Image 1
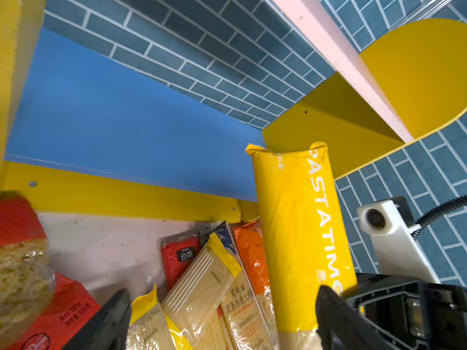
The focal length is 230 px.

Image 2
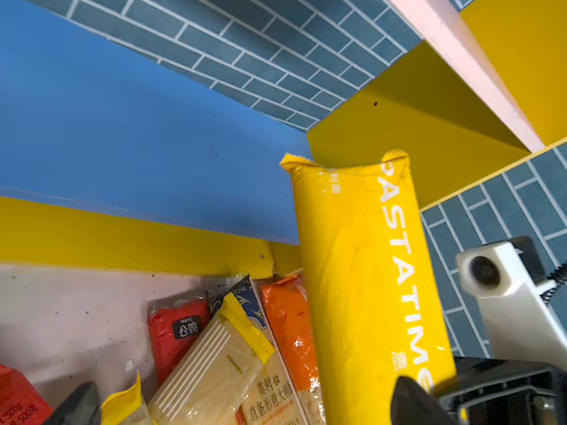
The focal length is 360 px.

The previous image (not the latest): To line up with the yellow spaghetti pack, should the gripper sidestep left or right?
right

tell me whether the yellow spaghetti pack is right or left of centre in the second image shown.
right

